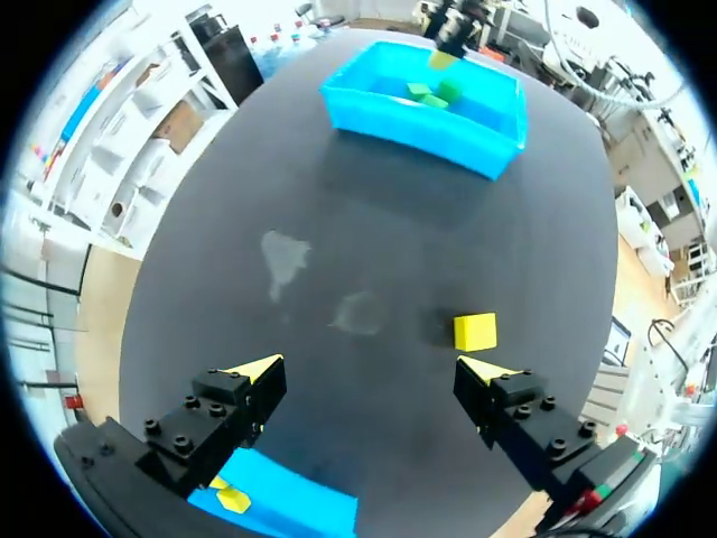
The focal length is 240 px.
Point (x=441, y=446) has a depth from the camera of 18.7 cm.
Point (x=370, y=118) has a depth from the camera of 22.6 cm.
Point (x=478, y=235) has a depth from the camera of 22.9 cm.
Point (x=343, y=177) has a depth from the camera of 25.1 cm.
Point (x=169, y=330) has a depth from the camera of 22.5 cm.
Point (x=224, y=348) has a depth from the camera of 21.9 cm.
